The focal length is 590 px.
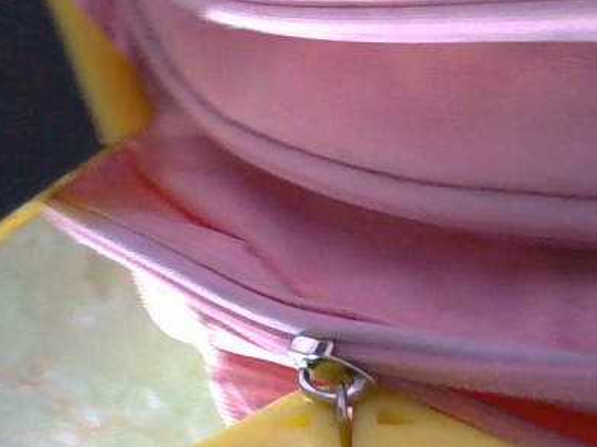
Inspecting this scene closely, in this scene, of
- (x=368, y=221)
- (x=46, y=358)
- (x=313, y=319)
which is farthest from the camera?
(x=46, y=358)

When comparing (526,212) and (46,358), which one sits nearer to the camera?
(526,212)

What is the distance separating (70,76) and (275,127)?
4.2 cm

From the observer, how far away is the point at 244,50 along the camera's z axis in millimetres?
113

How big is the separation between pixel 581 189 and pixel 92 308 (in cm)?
15.3

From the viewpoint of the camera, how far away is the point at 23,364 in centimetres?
20.3

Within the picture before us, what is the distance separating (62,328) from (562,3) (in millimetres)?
175

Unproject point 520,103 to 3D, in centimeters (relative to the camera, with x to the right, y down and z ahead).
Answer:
(3.8, -2.1, 9.9)

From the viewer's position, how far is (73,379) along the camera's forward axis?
0.195 metres

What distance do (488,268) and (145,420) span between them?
0.124 metres

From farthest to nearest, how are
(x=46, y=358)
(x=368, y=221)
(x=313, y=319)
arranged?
(x=46, y=358) > (x=368, y=221) > (x=313, y=319)

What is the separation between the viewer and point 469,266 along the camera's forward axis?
0.107 meters

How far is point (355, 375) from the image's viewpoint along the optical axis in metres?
0.089

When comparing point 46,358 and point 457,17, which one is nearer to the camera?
point 457,17

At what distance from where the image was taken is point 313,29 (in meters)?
0.102

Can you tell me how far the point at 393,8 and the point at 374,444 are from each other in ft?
0.225

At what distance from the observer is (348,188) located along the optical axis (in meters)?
0.112

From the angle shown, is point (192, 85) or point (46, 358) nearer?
point (192, 85)

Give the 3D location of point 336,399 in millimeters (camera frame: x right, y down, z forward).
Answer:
(6, 25, 86)

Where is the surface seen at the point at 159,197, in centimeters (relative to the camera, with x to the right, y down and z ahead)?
(-3.1, -0.6, 13.3)

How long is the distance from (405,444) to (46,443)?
0.163 m

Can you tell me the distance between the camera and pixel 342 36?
0.101 metres

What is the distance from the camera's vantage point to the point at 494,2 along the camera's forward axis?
0.092 metres
